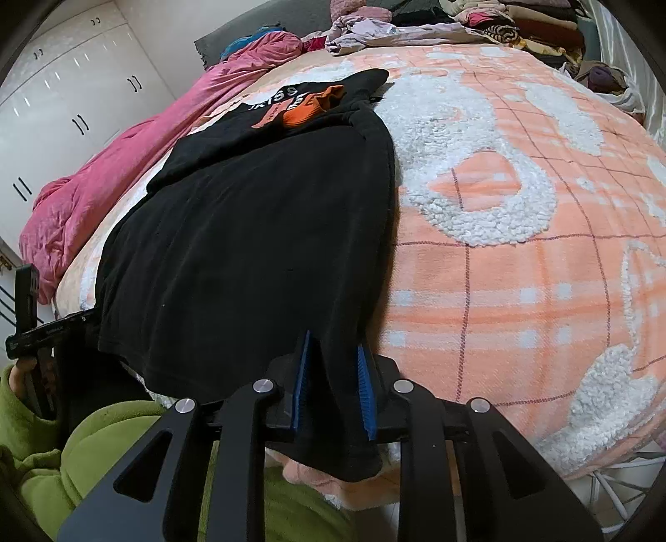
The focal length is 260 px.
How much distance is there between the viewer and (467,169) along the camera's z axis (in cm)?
13.2

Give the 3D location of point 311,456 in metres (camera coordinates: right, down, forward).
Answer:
(-0.009, 0.080, 0.092)

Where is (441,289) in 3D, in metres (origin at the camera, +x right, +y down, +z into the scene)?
(0.049, 0.007, 0.107)

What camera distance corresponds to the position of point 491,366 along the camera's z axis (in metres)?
0.08

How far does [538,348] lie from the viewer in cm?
7.4

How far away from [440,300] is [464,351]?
0.083ft

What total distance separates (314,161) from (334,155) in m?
0.02

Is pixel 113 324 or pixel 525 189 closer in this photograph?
pixel 525 189

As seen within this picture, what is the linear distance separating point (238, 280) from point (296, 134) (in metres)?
0.17

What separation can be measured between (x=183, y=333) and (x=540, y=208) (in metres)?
0.23

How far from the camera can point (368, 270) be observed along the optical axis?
0.380 feet

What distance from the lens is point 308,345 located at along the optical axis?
0.336 ft

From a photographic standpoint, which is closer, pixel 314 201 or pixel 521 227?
pixel 521 227

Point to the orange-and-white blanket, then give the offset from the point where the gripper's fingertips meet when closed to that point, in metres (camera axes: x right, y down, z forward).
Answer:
(520,258), offset (0.087, -0.044, -0.034)

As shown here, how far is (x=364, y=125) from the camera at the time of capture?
17.7cm

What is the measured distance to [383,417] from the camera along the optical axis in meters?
0.07

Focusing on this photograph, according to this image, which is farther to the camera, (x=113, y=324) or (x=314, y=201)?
(x=113, y=324)

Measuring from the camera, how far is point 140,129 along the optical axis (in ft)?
2.65
